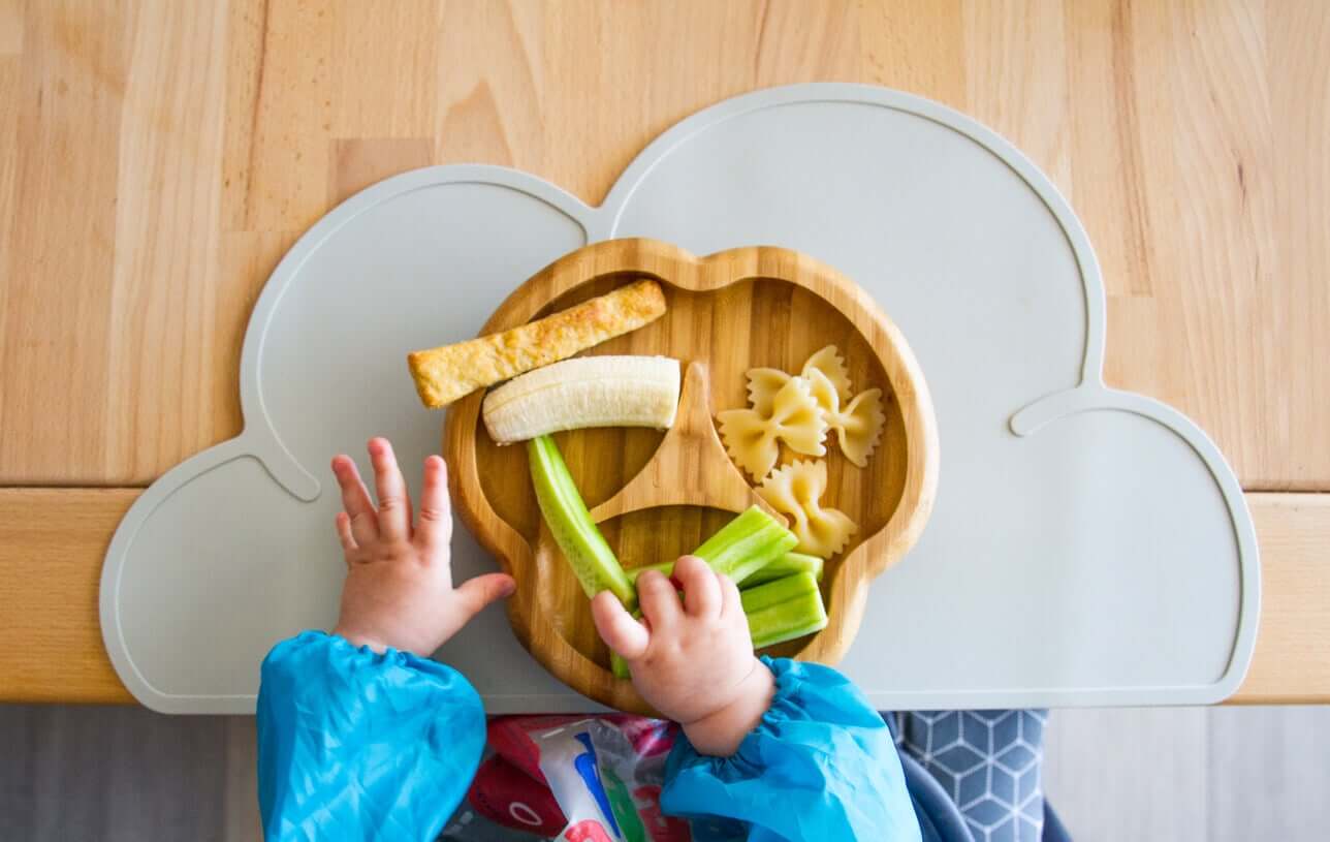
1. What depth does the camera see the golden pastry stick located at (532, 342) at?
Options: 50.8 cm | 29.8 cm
50.8 cm
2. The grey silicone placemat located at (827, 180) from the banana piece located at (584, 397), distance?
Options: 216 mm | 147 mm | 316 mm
147 mm
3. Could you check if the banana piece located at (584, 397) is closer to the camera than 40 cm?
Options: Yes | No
No
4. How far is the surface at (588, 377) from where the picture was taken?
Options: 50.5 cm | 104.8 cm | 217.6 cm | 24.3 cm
50.5 cm
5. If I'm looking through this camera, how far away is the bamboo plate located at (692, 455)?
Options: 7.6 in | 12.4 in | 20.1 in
20.1 in
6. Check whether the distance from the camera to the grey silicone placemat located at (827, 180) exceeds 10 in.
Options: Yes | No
Yes
